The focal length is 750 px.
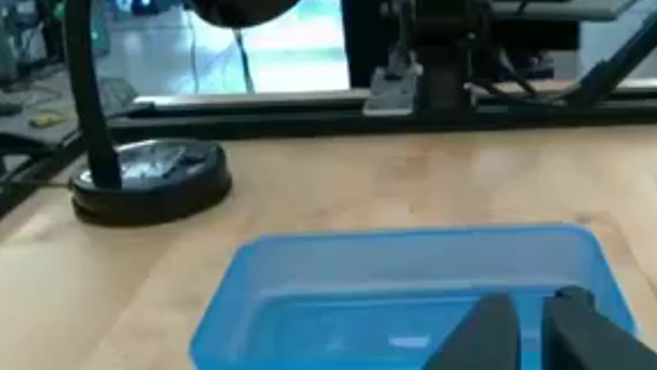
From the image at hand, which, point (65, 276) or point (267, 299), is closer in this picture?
point (267, 299)

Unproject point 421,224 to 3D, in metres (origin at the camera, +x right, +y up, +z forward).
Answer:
(0.071, -0.029, 0.553)

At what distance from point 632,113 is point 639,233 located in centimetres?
24.3

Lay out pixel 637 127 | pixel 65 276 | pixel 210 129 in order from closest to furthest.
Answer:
1. pixel 65 276
2. pixel 637 127
3. pixel 210 129

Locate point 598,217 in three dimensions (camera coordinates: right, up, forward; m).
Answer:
(0.201, -0.024, 0.531)

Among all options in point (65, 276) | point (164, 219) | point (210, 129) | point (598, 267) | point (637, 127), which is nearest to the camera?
point (598, 267)

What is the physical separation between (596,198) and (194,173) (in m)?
0.321

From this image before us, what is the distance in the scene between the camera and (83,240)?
23.37 inches

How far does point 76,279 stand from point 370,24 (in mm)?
676

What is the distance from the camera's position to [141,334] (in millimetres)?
461

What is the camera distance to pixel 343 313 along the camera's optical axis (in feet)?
1.460

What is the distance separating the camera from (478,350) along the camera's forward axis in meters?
0.083

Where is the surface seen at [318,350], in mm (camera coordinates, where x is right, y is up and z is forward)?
(-4, -91, 418)

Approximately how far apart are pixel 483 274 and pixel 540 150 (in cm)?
28.6

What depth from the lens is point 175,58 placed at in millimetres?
3682

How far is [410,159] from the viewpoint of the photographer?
2.227 ft

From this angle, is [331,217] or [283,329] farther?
[331,217]

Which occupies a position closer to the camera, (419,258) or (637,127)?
(419,258)

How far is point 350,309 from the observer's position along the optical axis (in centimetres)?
44.4

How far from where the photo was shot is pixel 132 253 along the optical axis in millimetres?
563

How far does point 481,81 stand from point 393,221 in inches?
10.41

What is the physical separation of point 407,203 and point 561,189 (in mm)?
125

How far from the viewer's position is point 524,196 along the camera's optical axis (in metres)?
0.576
